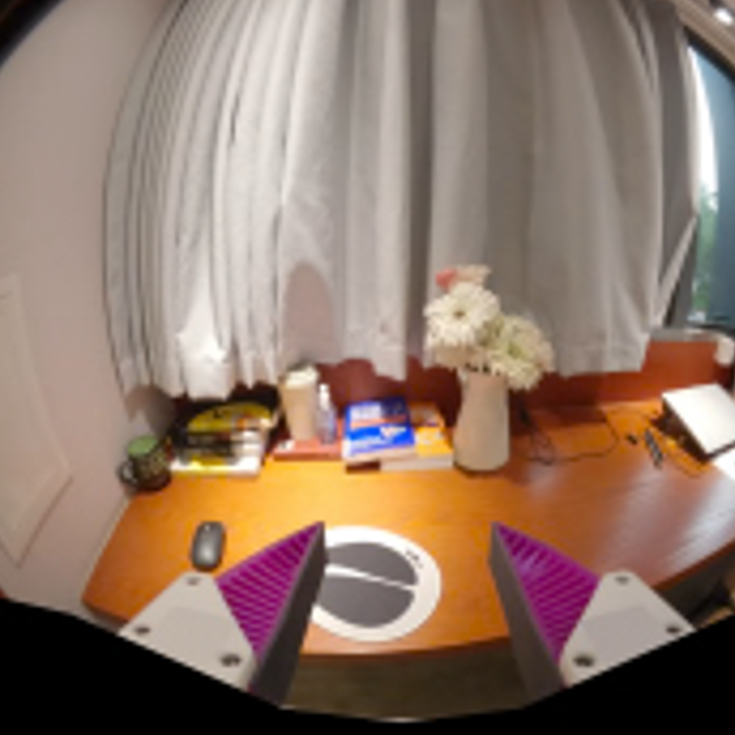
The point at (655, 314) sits 76.9 centimeters from the camera.
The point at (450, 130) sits 59.9 centimeters from the camera.
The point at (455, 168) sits 62.3 centimeters from the camera.
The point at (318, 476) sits 73.9 centimeters from the camera.
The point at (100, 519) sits 53.7 centimeters from the camera.
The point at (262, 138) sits 55.2 centimeters from the camera.
